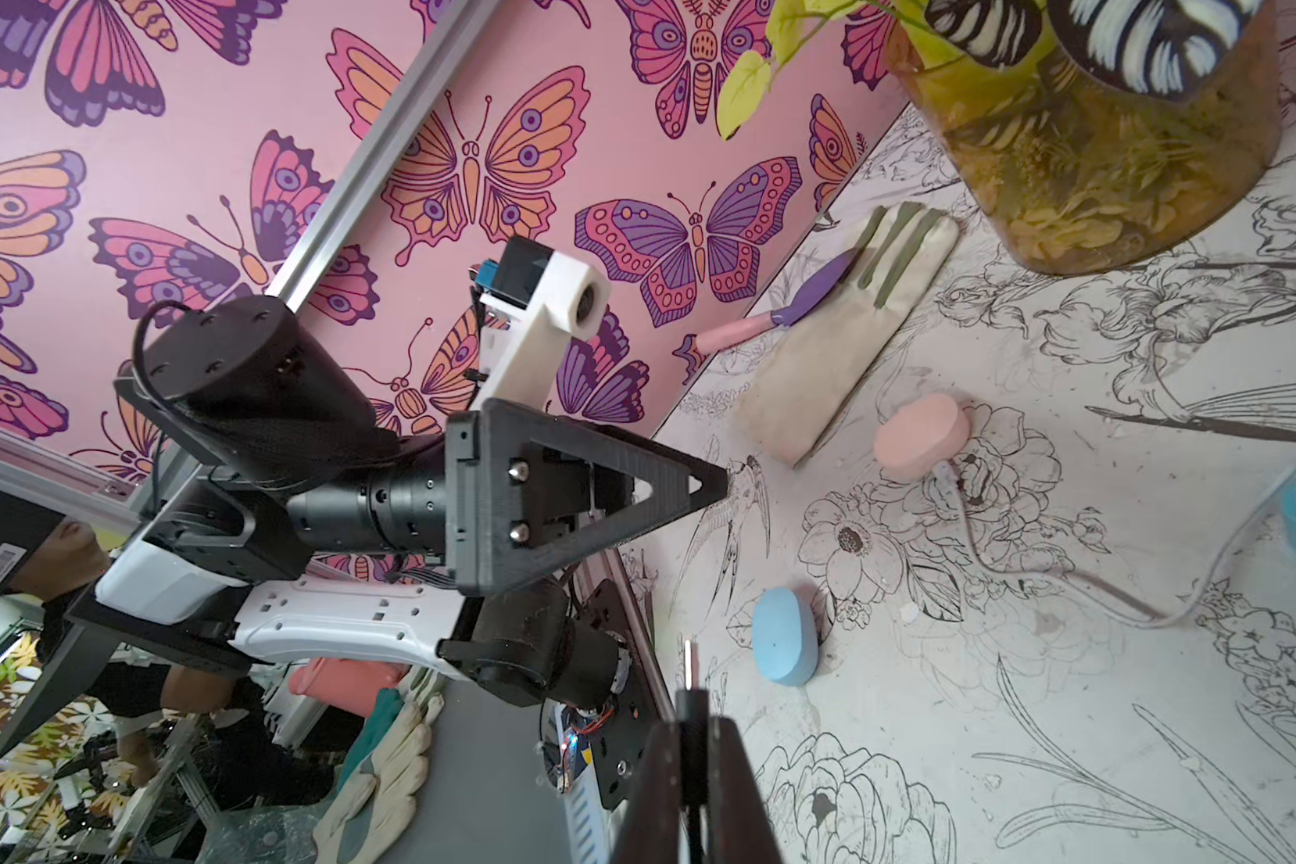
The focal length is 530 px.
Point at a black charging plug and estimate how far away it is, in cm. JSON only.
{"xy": [689, 694], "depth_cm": 9.4}
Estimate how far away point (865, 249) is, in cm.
50.7
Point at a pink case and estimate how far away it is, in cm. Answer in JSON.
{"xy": [921, 436], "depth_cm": 34.1}
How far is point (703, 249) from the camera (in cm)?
68.2
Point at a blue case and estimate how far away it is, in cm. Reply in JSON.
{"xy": [792, 636], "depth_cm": 34.0}
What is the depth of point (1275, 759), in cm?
19.3
